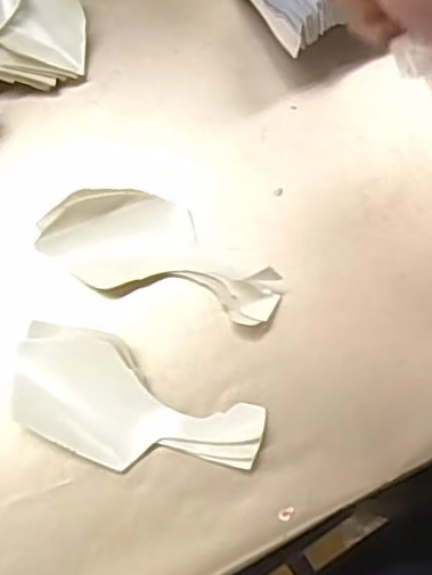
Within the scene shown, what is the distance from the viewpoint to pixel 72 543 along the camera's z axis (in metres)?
0.511

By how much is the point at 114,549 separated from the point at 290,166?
0.310 meters

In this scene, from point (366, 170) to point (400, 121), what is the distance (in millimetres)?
50

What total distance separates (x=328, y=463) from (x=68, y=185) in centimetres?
28.5

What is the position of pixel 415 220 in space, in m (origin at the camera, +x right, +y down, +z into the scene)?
(0.157, -0.054, 0.574)

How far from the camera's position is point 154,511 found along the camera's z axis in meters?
0.519

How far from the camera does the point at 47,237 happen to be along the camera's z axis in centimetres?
55.0

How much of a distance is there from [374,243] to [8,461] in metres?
0.314

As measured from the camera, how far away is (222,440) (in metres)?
0.524

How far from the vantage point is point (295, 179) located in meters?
0.578

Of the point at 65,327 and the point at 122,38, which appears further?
the point at 122,38

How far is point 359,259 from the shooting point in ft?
1.855

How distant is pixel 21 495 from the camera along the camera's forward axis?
0.516 m

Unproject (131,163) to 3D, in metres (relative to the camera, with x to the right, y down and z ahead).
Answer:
(-0.067, -0.099, 0.571)

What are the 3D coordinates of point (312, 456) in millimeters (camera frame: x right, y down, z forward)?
(68, 118, 530)

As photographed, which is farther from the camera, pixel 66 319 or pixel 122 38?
pixel 122 38

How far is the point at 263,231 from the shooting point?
0.566m

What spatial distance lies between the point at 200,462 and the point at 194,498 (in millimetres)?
24

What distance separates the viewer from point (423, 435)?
53.6 centimetres

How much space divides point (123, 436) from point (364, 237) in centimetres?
23.5
